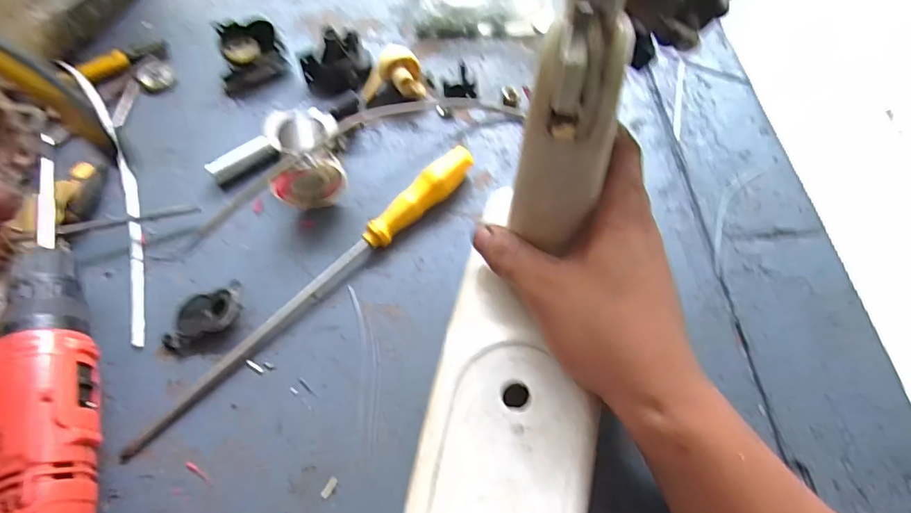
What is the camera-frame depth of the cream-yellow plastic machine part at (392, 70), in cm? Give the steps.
Edge pixels: (361, 91), (426, 91)
True size parallel to the image plane ≈ 5.6 cm
Size in the image = 426 - 361 = 65 px
Focal length ≈ 500 px
Depth = focal length * true size / size in the image = 500 * 5.6 / 65 = 43.1 cm
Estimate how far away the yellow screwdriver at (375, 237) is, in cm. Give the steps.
Edge pixels: (123, 462), (465, 147)
True size parallel to the image plane ≈ 32.0 cm
Size in the image = sqrt((465 - 123)^2 + (462 - 147)^2) = 465 px
Depth = focal length * true size / size in the image = 500 * 32.0 / 465 = 34.4 cm
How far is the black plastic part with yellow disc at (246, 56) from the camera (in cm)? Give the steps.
Edge pixels: (230, 21), (241, 92)
True size parallel to the image plane ≈ 6.4 cm
Size in the image = sqrt((241 - 230)^2 + (92 - 21)^2) = 72 px
Depth = focal length * true size / size in the image = 500 * 6.4 / 72 = 44.4 cm
